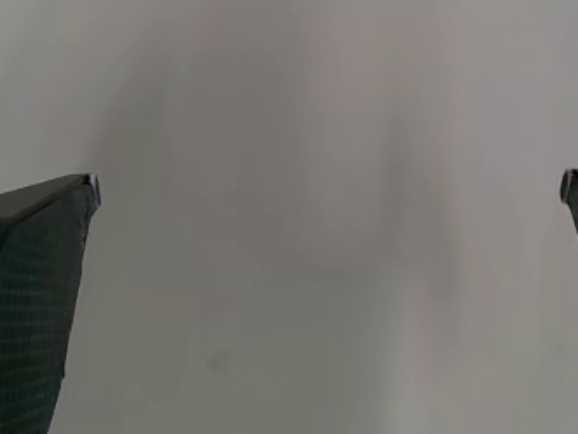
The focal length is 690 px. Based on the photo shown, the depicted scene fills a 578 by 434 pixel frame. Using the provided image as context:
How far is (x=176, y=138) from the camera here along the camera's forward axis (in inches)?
8.14

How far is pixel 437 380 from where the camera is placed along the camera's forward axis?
0.17 metres

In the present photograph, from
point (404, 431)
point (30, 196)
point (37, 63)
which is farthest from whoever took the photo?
point (37, 63)

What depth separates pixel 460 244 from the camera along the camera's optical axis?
190 mm

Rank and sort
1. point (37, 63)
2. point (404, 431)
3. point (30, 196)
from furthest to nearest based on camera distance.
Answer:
point (37, 63) → point (404, 431) → point (30, 196)

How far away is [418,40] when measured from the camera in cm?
24.0

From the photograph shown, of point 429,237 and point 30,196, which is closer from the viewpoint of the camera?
point 30,196

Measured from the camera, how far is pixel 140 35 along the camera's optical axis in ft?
0.77

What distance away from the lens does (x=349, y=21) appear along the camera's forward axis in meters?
0.24

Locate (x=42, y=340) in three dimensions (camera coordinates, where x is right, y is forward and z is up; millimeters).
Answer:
(-29, 82, -14)

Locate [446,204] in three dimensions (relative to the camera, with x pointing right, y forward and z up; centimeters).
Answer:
(4.5, 19.8, 0.4)

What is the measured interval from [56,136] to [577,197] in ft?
0.49

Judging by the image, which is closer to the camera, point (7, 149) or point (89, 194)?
point (89, 194)

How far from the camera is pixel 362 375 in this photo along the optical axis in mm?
167

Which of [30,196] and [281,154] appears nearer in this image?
[30,196]

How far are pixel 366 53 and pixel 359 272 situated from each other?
3.50 inches

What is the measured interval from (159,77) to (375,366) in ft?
0.38

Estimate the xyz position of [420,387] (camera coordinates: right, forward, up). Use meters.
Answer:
(0.031, 0.166, -0.040)

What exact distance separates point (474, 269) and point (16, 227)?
13.7 centimetres

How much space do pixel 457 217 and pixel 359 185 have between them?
29 millimetres

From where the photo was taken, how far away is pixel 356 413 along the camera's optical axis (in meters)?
0.16

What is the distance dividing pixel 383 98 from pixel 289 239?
64 millimetres

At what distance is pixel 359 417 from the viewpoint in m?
0.16
